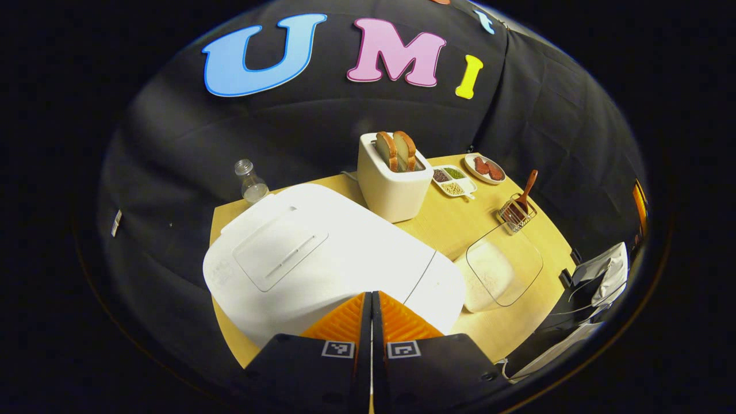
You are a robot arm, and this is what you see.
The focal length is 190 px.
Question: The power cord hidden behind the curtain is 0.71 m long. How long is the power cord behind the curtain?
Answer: The power cord is 0.71 m long.

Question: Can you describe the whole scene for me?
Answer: A gripper with orange pads reaches towards a light wooden table that holds a large white appliance, a white toaster with bread in it, and some small dishes of food. Black cloth hangs behind the table, with big colourful letters on it.

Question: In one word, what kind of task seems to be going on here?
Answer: Cooking

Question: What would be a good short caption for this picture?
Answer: Robot gripper at a breakfast table

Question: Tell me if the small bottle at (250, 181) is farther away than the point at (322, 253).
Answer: Yes

